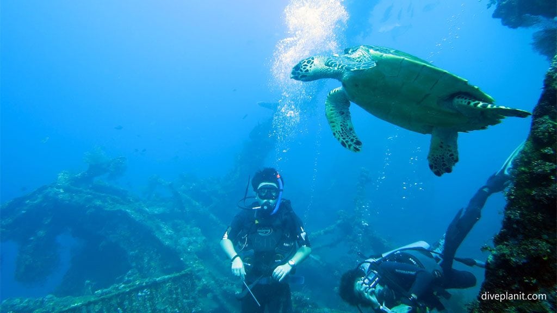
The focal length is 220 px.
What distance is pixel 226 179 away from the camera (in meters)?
18.8

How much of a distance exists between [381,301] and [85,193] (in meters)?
14.7

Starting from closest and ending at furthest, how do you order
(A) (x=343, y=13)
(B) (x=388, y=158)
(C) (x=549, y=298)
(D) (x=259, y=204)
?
(C) (x=549, y=298), (D) (x=259, y=204), (A) (x=343, y=13), (B) (x=388, y=158)

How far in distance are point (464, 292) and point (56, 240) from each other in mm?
22094

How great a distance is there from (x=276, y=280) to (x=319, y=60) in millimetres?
3934

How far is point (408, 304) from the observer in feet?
10.2

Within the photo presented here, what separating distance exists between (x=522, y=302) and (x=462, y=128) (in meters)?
2.79

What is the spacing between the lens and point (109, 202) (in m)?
11.7

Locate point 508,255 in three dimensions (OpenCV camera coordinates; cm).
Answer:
(128, 55, 124)

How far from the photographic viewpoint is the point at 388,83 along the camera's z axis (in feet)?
9.85

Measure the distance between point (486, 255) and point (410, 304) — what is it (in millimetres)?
24726

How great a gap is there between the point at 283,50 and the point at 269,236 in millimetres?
29906

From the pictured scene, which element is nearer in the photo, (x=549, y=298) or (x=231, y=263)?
(x=549, y=298)

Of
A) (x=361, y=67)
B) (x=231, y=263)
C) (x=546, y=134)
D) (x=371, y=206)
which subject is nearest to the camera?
(x=546, y=134)

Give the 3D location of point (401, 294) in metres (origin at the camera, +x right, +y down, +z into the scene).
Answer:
(1.82, 2.05, 3.30)

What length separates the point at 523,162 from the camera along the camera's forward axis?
1400 millimetres

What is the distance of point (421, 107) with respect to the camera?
312 centimetres

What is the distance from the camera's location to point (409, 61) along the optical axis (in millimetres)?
2621

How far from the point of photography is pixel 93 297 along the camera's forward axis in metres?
5.91

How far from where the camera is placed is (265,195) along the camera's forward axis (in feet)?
15.9

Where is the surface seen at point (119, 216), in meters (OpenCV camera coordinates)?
(-7.83, 2.94, 11.00)

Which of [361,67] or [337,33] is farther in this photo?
[337,33]

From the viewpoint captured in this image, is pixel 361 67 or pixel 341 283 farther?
pixel 341 283
